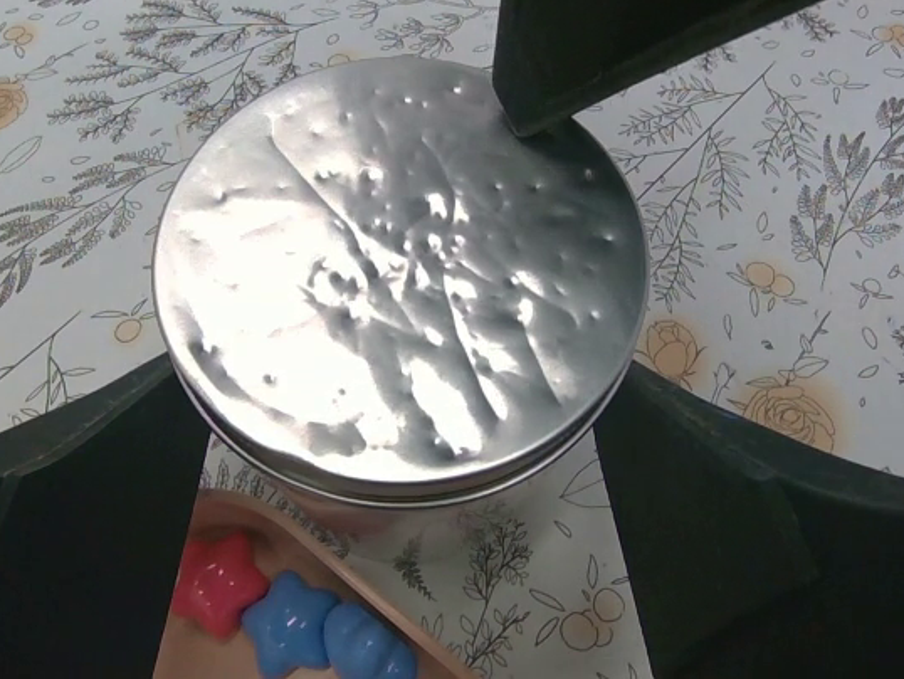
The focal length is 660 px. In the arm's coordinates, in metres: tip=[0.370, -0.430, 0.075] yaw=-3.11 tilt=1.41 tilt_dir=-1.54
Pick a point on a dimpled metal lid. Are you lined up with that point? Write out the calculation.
Dimpled metal lid: pixel (400, 284)
Where the gripper would land if it went straight down: (402, 361)
Gap right in the image: about -0.001 m
Gap up in the image: about -0.008 m, after correcting for the viewing angle (in raw pixels, the point is above the landing spot)
Image right, in the arm's axes = (cos(yaw), sin(yaw)) = (cos(-3.11), sin(-3.11)) = (-1.000, -0.032)
Image up, in the arm's axes = (-sin(yaw), cos(yaw)) = (0.032, -1.000)
Move = gap right * image right + gap up * image up = -0.001 * (-1.000, -0.032) + (-0.008) * (0.032, -1.000) = (0.001, 0.008) m
Target = tip + move = (0.370, -0.430) + (0.001, 0.008) = (0.371, -0.422) m
Distance to move = sqrt(0.001^2 + 0.008^2) = 0.008 m
Lined up (within 0.02 m)? 0.008 < 0.02, so yes
